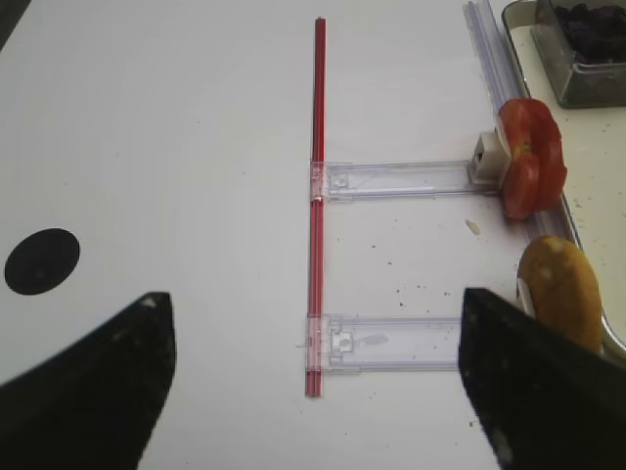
<question>Is the gap between the camera and the surface at [479, 222] smaller than 26 cm?</question>
<answer>No.</answer>
<question>Estimate the camera's range to the surface at [506, 438]. In centimetres, please.</question>
<answer>Around 9.9 cm.</answer>
<question>depth check: the surface at [54, 91] beyond the surface at [466, 240]?</question>
<answer>Yes.</answer>
<question>How far into the scene is the surface at [223, 83], counting from the camera (centimetres)?</question>
<answer>Around 49.3 cm.</answer>
